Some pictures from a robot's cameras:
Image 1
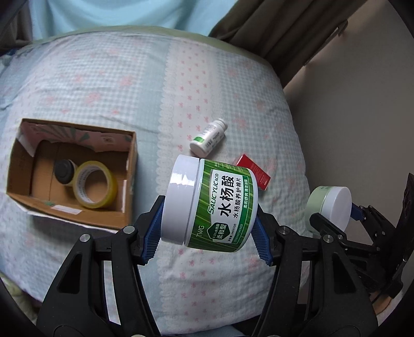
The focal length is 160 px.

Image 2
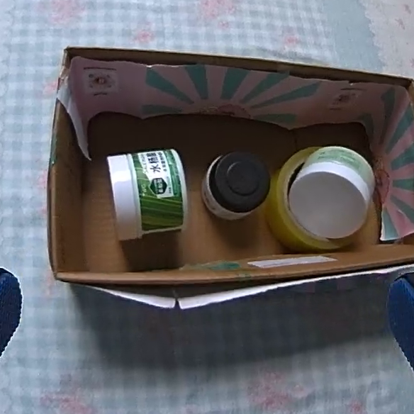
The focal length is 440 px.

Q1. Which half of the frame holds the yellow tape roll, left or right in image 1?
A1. left

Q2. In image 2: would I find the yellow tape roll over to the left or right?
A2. right

